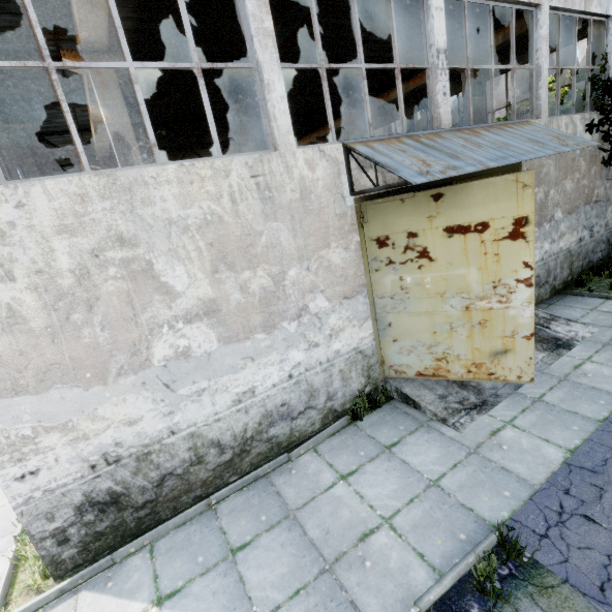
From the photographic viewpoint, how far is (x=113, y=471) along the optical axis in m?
4.96

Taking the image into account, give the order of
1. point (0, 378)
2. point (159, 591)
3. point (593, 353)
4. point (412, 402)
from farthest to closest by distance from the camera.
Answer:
point (593, 353)
point (412, 402)
point (159, 591)
point (0, 378)

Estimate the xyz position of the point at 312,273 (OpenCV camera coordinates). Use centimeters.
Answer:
(12, -62, 618)

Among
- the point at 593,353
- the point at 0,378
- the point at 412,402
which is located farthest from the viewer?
the point at 593,353

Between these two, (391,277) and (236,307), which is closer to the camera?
(236,307)

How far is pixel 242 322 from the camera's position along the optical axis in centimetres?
563

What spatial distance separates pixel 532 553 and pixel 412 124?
64.5 ft

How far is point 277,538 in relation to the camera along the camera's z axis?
482 centimetres

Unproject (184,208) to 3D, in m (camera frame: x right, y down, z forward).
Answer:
(-1.81, -1.46, 4.88)

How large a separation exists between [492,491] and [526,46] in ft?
53.4

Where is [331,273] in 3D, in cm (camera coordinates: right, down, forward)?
(49, -64, 640)

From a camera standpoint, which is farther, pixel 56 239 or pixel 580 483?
pixel 580 483

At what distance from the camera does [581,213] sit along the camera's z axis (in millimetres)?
11094

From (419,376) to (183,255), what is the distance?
5.37 meters

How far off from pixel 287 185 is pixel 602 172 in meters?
12.1

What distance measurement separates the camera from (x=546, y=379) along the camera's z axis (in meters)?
7.04

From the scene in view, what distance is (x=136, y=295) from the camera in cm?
474

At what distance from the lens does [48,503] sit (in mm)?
4593

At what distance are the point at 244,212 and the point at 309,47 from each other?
11126 millimetres

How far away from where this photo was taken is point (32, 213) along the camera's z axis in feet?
13.2

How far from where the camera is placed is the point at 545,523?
4330 millimetres

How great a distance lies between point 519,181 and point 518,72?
296 ft

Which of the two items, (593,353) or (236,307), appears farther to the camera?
(593,353)
